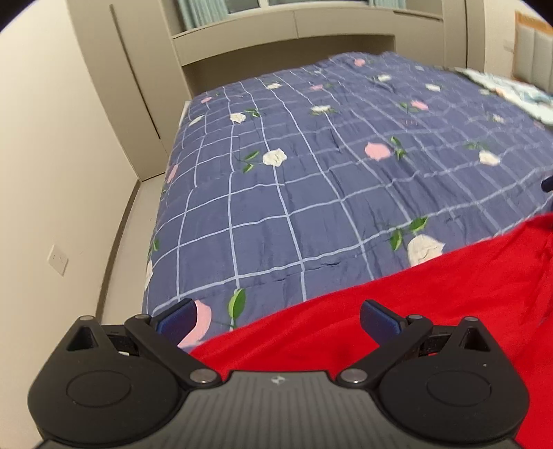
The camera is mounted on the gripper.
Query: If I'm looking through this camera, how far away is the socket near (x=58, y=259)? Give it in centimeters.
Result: 70.5 centimeters
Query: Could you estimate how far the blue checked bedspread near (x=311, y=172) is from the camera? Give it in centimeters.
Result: 34.9 centimeters
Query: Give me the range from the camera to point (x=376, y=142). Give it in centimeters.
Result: 37.8 centimeters
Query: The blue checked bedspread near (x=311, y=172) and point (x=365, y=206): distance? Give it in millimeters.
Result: 101 millimeters
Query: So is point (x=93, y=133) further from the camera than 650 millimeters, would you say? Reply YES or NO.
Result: YES
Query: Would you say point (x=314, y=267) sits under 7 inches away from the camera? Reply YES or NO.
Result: NO
